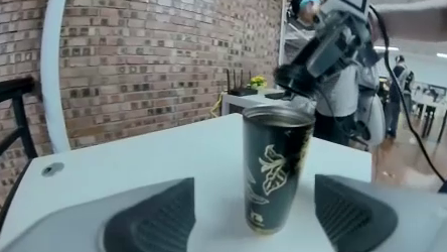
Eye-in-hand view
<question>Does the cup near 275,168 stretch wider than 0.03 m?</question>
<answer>yes</answer>
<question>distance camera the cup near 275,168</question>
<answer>around 17.6 cm</answer>
